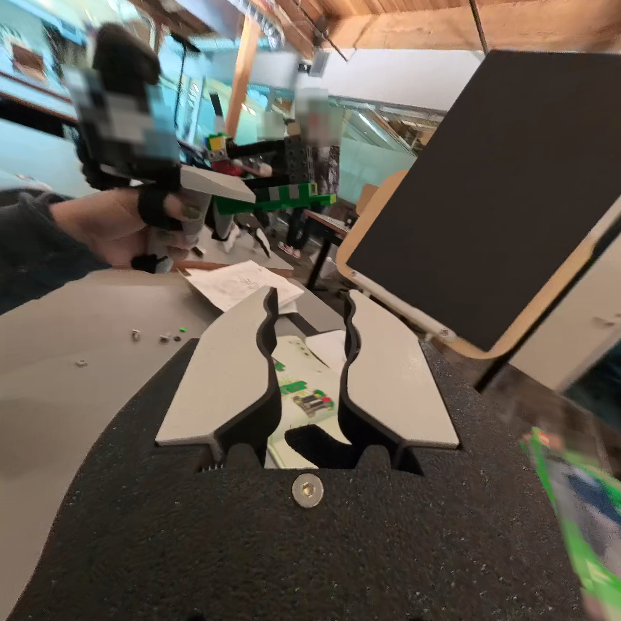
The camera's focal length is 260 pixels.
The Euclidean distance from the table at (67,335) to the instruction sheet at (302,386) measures 31.9 centimeters.
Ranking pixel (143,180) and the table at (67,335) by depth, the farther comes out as the table at (67,335).
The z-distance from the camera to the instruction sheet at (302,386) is 39.7 centimeters.
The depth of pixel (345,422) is 7.4 centimeters.
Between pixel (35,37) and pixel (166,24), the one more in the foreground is pixel (35,37).
